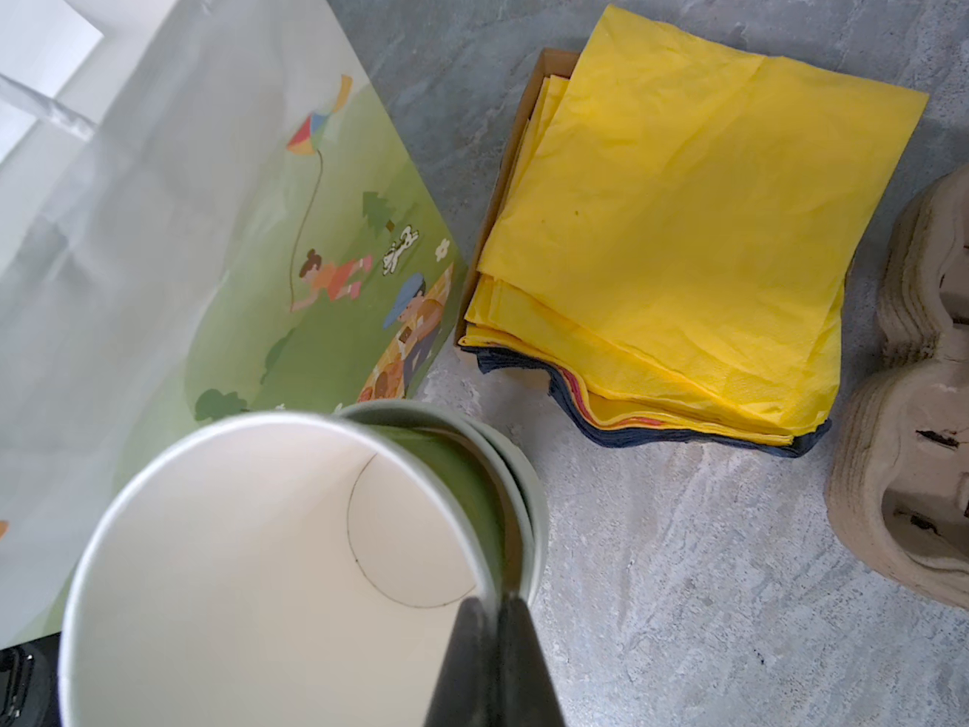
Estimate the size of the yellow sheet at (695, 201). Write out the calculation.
Real span ≈ 22.2 cm
Opposite edges: (634, 401), (742, 52)
Span in the image = √((742 - 634)² + (401 - 52)²) = 365 px
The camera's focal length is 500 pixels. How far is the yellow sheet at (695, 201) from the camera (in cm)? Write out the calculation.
Distance = focal length × real span / span in the image = 500 × 22.2 / 365 = 30.4 cm
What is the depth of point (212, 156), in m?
0.134
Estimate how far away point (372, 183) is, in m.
0.203
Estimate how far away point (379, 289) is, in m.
0.251
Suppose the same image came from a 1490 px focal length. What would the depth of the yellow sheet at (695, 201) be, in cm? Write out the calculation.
Distance = focal length × real span / span in the image = 1490 × 22.2 / 365 = 90.6 cm
